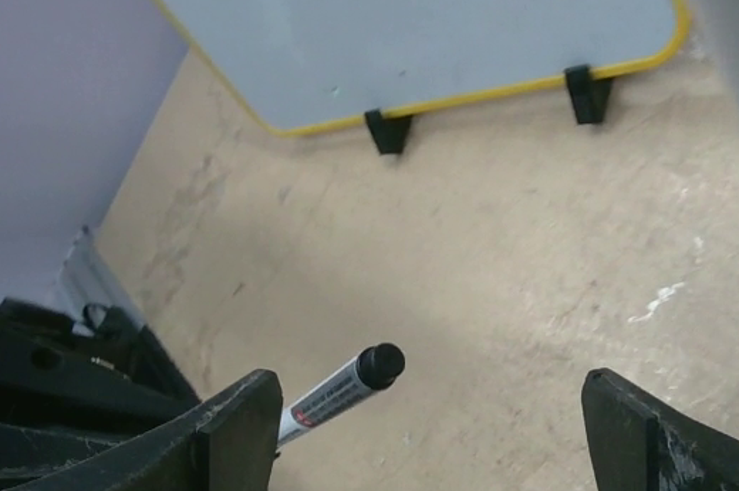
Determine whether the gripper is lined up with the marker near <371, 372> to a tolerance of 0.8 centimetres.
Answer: no
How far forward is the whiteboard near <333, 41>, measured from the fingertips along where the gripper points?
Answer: about 30.7 centimetres
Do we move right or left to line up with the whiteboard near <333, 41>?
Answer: left
